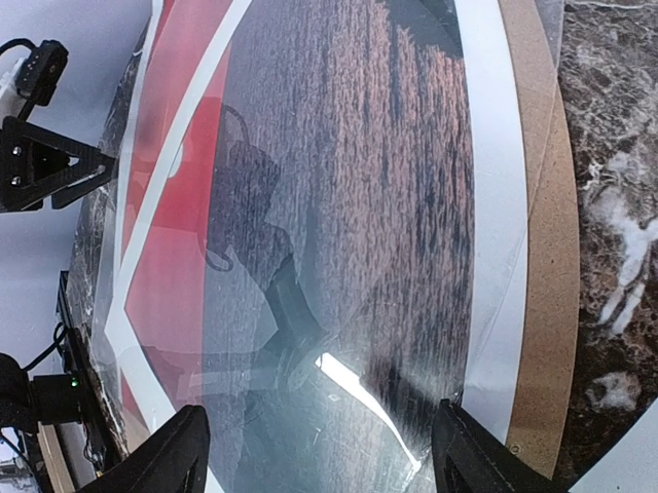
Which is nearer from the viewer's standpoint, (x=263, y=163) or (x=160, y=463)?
(x=160, y=463)

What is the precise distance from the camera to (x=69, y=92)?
0.335m

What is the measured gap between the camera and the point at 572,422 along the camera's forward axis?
7.3 centimetres

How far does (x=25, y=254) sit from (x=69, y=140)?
349 mm

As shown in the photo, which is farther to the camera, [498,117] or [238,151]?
[238,151]

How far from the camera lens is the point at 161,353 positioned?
20.7 centimetres

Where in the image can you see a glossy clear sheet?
[308, 308]

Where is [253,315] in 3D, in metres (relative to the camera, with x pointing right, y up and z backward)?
(-0.029, -0.030, -0.151)

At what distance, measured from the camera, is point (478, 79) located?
0.096 meters

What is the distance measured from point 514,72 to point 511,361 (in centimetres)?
8.7

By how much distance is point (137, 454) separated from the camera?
6.4cm

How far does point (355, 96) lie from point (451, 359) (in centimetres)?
9.9

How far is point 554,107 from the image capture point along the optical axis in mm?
82

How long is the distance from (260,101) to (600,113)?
14.4cm

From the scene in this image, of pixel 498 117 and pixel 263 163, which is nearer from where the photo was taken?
pixel 498 117

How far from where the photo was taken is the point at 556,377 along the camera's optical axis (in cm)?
7.8

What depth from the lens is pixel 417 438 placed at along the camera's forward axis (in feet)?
0.327

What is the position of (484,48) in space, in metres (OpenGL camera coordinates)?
(0.054, 0.065, -0.095)
